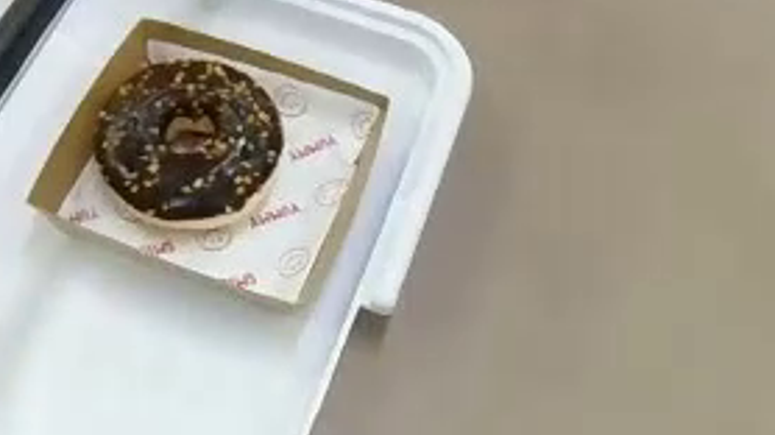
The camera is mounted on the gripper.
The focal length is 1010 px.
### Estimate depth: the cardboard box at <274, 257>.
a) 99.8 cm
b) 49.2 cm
b) 49.2 cm

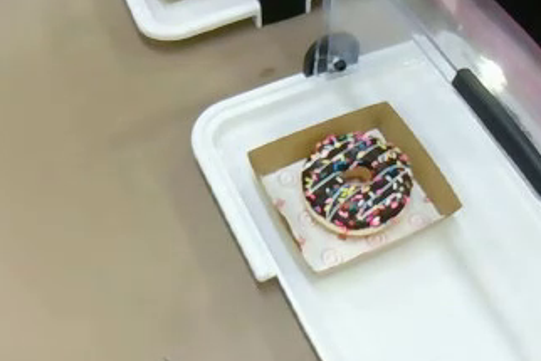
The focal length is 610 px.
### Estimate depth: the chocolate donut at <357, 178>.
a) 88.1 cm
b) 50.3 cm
b) 50.3 cm

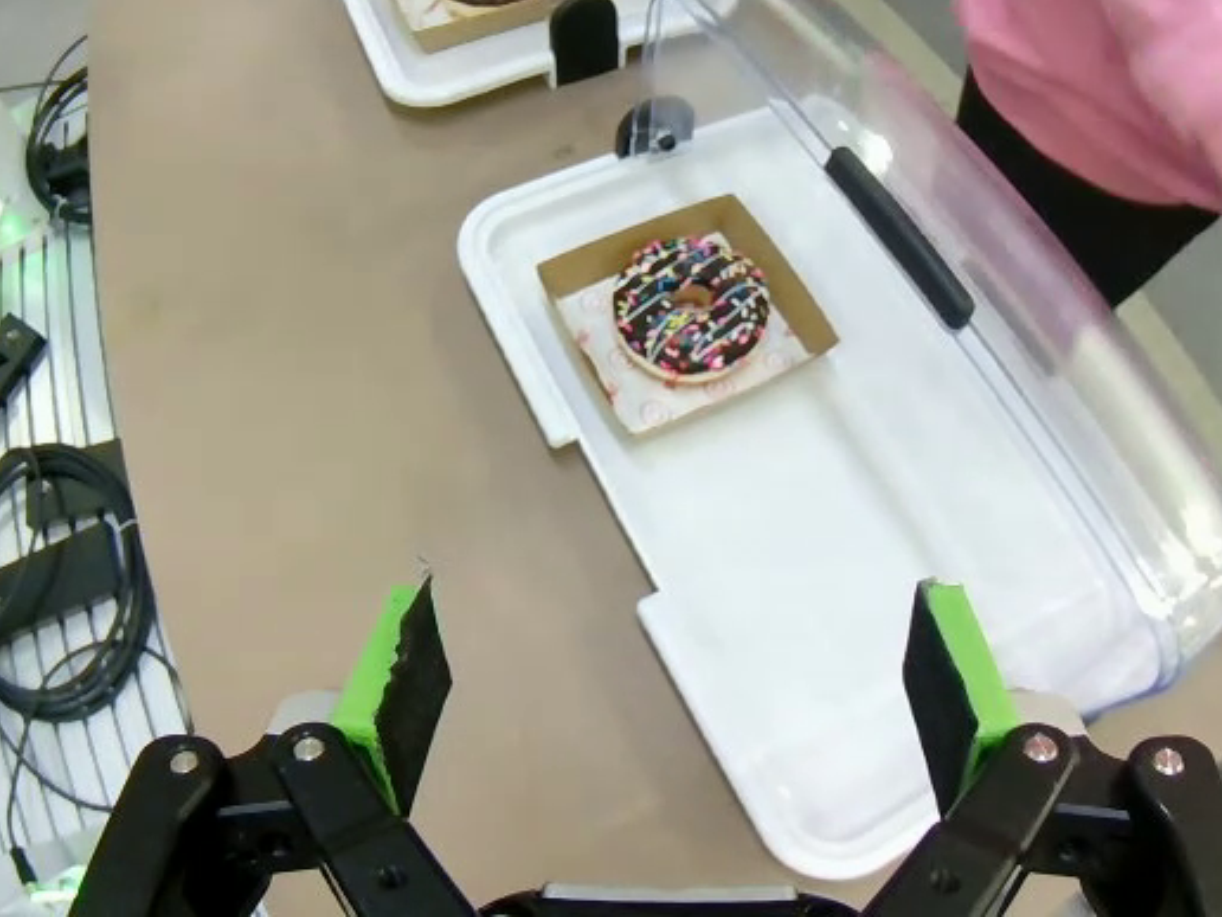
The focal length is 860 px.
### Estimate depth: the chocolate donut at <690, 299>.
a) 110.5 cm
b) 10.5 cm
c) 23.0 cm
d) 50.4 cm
d) 50.4 cm

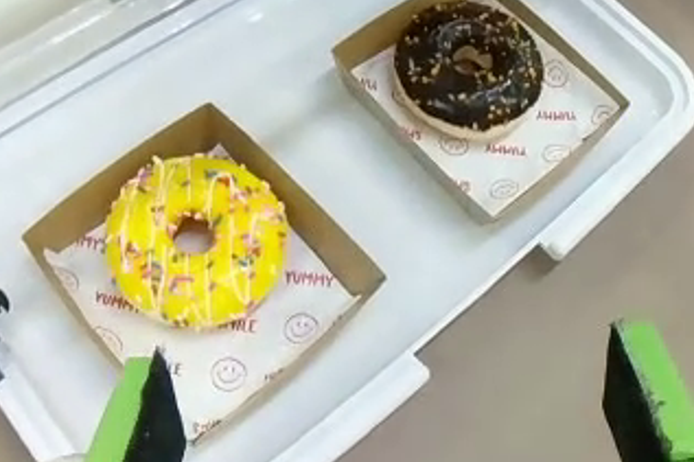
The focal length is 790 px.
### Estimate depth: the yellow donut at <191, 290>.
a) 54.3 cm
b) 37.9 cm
b) 37.9 cm

